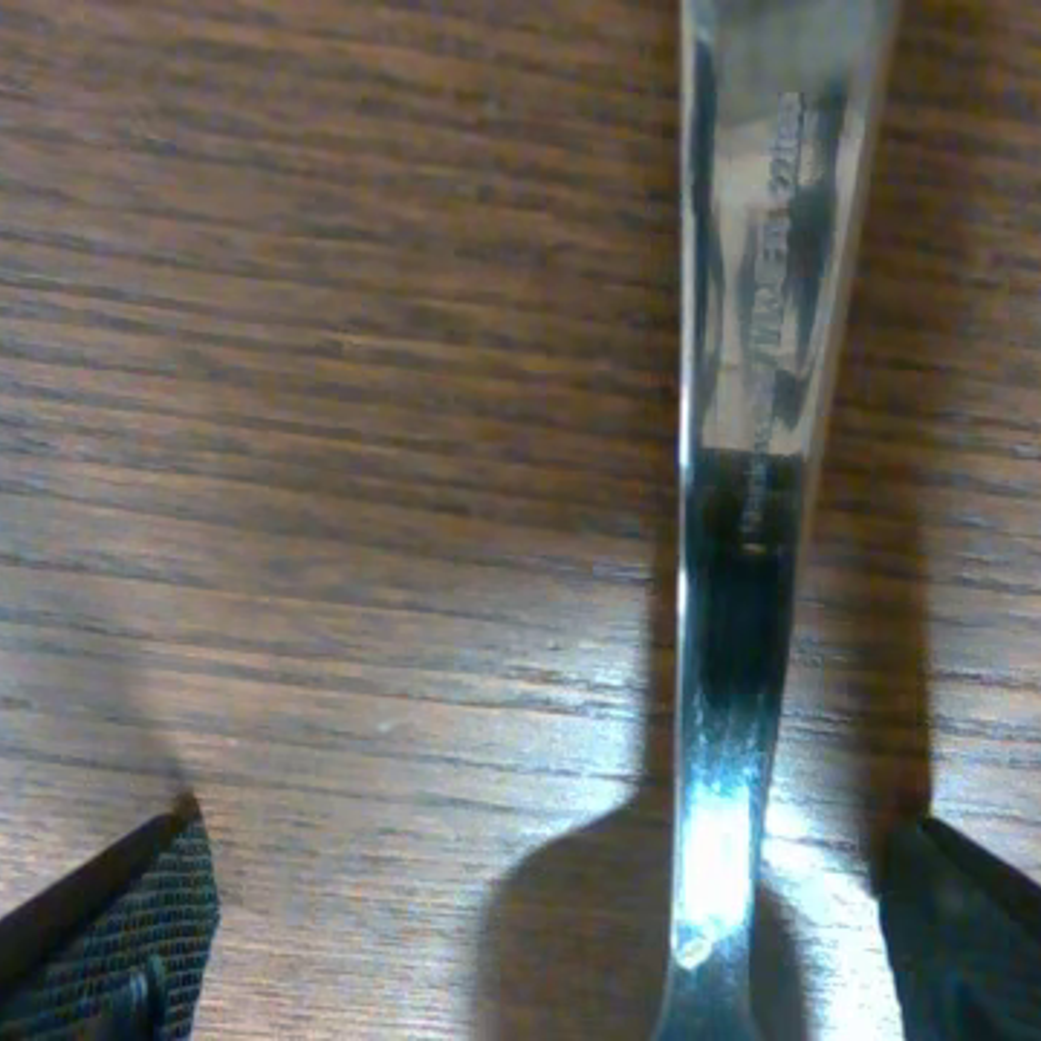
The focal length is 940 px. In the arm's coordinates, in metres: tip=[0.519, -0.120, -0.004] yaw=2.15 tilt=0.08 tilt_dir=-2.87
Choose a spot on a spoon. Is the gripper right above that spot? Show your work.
Spoon: pixel (782, 56)
Spot straight below the gripper: (535, 848)
Error right in the image ≈ 0.018 m
Error up in the image ≈ 0.073 m
Image right, in the arm's axes = (cos(yaw), sin(yaw)) = (cos(2.15), sin(2.15)) = (-0.547, 0.837)
Image up, in the arm's axes = (-sin(yaw), cos(yaw)) = (-0.837, -0.547)
Move = error right * image right + error up * image up = 0.018 * (-0.547, 0.837) + 0.073 * (-0.837, -0.547) = (-0.071, -0.025) m
Goal = tip + move = (0.519, -0.120) + (-0.071, -0.025) = (0.448, -0.145) m
Distance to move = sqrt((-0.071)^2 + (-0.025)^2) = 0.075 m
Lined up (within 0.02 m)? 0.075 >= 0.02, so no
